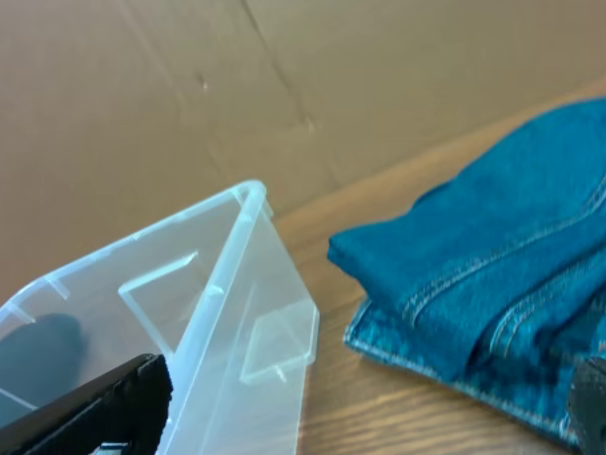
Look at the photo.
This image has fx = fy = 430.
To line up with the denim garment @ (561, 259), the gripper must shift right.
The approach-axis offset between the TCP and the denim garment @ (561, 259) is fifteen centimetres.
The distance separating the container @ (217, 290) from the fingertips is eighteen centimetres.
